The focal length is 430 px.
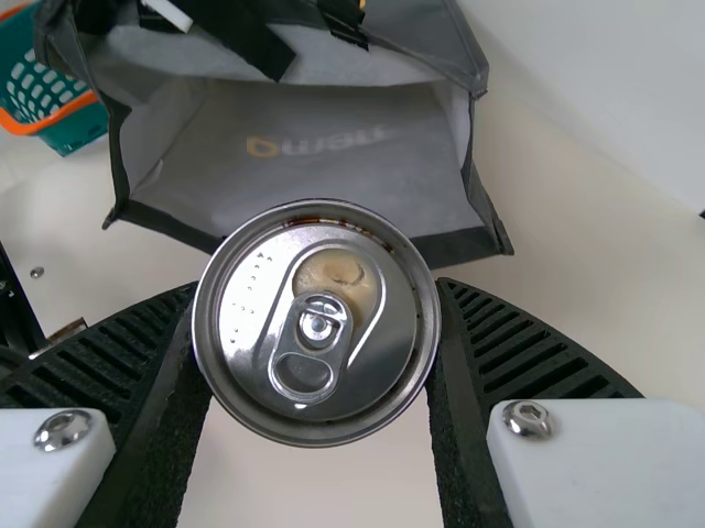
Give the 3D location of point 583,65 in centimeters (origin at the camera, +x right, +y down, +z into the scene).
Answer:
(24.1, -20.8, 44.9)

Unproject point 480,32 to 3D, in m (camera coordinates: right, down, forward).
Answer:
(0.157, -0.284, 0.527)

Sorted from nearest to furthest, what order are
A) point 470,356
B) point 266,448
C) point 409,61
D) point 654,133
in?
point 470,356
point 409,61
point 266,448
point 654,133

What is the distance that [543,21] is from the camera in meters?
0.455

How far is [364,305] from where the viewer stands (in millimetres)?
95

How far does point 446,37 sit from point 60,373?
11.48 inches

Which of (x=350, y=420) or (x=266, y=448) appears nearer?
(x=350, y=420)

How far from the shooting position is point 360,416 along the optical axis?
0.308 feet

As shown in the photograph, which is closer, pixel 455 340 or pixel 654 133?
pixel 455 340

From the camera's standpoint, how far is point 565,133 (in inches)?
20.28

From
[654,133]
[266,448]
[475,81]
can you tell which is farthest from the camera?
[654,133]

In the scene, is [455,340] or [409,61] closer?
[455,340]

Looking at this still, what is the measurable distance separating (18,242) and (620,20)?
2.203ft

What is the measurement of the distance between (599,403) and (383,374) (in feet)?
0.138

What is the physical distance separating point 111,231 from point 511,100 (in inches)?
20.08

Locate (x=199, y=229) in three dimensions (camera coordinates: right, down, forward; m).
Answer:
(-0.121, -0.027, 0.341)

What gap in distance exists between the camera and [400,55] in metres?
0.278

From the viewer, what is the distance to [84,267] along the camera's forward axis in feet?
1.543

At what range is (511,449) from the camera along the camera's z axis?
0.060 metres

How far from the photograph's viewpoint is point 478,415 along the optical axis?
7.3 cm

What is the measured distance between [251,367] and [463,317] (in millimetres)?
49

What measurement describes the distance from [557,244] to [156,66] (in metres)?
0.394

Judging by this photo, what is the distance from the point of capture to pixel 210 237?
1.124 ft
